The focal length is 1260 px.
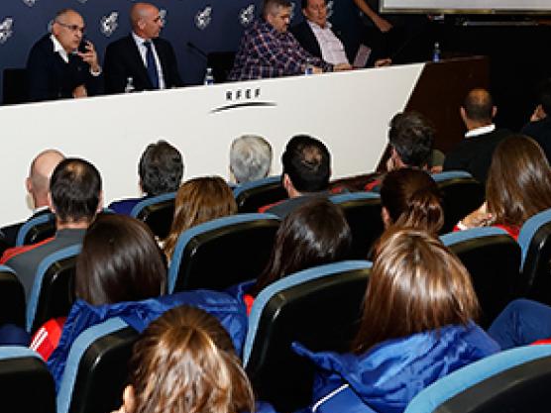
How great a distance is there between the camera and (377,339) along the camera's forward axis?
8.76ft

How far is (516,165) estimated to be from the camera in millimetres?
4273

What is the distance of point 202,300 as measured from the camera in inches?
124

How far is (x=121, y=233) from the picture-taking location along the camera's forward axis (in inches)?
125

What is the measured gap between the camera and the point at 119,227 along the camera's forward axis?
3.20 meters

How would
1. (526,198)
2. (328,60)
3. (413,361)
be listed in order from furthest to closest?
(328,60) > (526,198) > (413,361)

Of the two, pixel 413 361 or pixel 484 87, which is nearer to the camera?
pixel 413 361

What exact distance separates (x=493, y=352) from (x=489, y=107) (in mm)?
3544

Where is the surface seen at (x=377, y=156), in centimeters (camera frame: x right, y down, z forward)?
(71, -35, 882)

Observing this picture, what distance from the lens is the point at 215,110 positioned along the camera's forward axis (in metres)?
7.75

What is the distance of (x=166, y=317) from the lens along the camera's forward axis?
226 cm

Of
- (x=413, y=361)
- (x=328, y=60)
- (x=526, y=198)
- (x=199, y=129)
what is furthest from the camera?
(x=328, y=60)

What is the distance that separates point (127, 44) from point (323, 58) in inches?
69.7

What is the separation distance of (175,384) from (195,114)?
563cm

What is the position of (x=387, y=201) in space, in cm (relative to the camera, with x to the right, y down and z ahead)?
(37, -2, 417)

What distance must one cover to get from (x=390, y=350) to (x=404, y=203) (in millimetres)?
1563

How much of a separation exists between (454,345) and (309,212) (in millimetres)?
950

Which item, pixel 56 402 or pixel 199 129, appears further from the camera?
pixel 199 129

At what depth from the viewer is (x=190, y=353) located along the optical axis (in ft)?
6.96

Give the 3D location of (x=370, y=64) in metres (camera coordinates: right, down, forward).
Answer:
(0.77, -1.16, 10.24)

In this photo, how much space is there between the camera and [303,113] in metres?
8.17

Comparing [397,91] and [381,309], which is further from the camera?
[397,91]

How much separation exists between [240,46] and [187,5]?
1.86 feet
